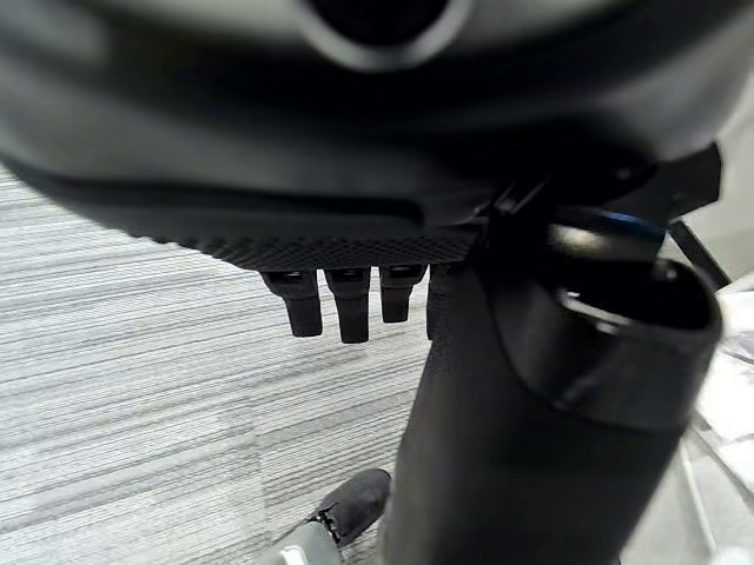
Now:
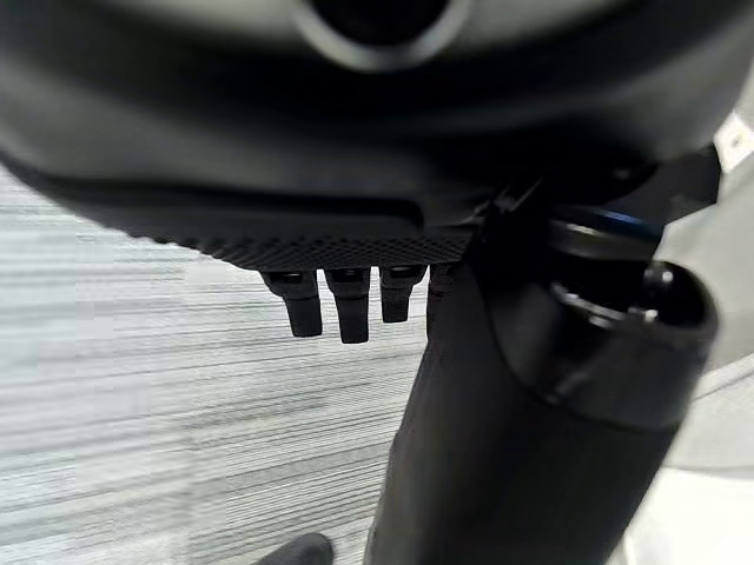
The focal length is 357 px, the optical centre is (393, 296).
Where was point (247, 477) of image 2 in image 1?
[304, 426]
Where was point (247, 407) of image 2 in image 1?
[293, 365]
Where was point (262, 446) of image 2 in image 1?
[312, 398]
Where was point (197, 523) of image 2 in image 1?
[267, 469]
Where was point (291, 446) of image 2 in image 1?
[339, 396]
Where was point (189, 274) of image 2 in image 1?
hidden
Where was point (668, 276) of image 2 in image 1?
on the gripper
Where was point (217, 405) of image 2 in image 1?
[265, 365]
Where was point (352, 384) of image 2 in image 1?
[388, 333]
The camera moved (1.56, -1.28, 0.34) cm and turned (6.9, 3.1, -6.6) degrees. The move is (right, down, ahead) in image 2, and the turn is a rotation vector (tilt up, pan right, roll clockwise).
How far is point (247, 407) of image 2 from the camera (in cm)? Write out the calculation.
In image 1: (293, 365)
Lens distortion: small
Corrected for the turn = (293, 365) rotated by (-6.9, -3.1, 6.6) degrees = (258, 399)
Shift in x = 258 - 247 = 11 px
Pixels from centre = 258 - 393 = -135 px
Depth = (focal length · move right - pixels from centre · move ahead) / shift = (357 · 1.56 - (-135) · 0.34) / 11 = (556.92 - (-45.9)) / 11 = 602.82 / 11 = 54.8 cm
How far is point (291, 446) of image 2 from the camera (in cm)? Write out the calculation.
In image 1: (339, 396)
Lens distortion: small
Corrected for the turn = (339, 396) rotated by (-6.9, -3.1, 6.6) degrees = (302, 437)
Shift in x = 302 - 291 = 11 px
Pixels from centre = 302 - 393 = -91 px
Depth = (focal length · move right - pixels from centre · move ahead) / shift = (357 · 1.56 - (-91) · 0.34) / 11 = (556.92 - (-30.94)) / 11 = 587.86 / 11 = 53.4 cm
